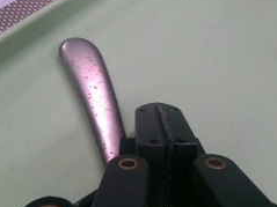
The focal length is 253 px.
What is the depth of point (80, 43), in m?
0.12
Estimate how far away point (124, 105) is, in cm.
11.6
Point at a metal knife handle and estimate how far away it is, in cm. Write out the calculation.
Pixel: (94, 96)
Edge pixels: (83, 103), (114, 91)
Size in the image = sqrt((114 - 83)**2 + (103 - 91)**2) = 33 px
Actual size ~ 1.5 cm
Depth = focal length * actual size / size in the image = 253 * 1.5 / 33 = 11.5 cm
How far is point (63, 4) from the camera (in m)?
0.12
